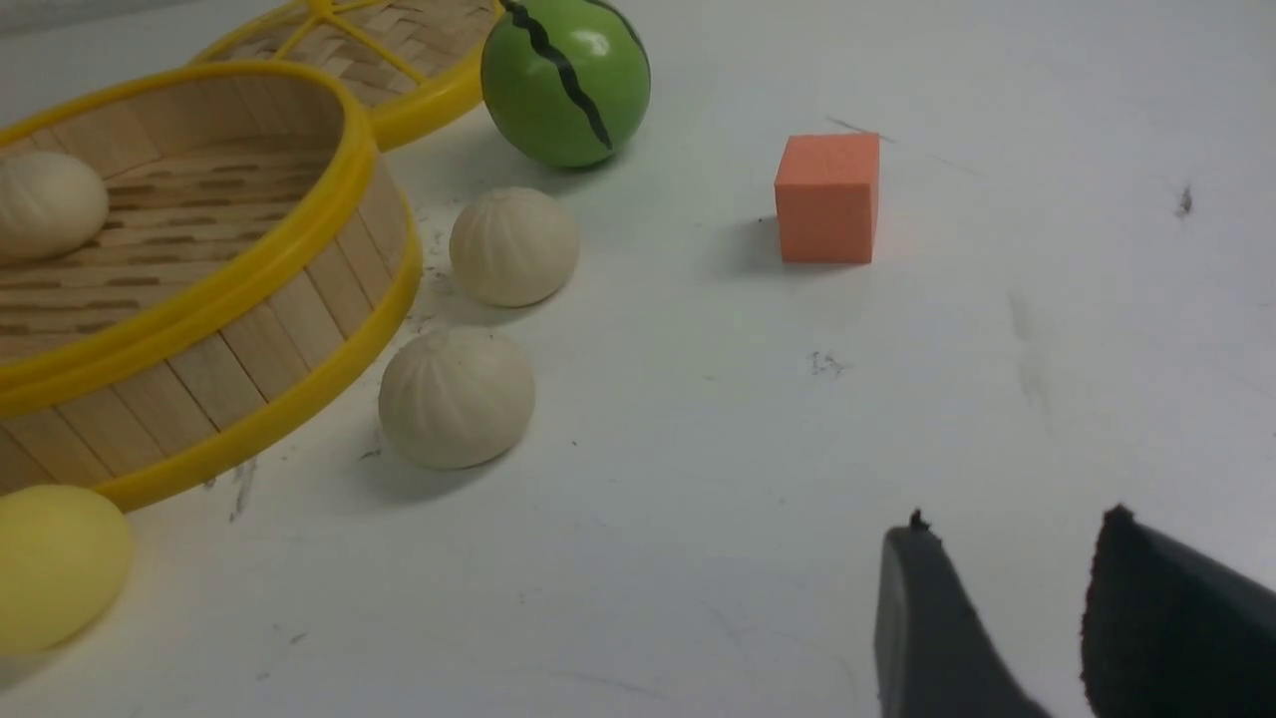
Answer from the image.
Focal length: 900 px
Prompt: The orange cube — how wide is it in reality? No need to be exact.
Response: roughly 4 cm

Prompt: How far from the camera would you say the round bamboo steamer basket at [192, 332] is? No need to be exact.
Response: roughly 29 cm

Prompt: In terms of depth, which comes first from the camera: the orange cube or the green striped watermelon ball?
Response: the orange cube

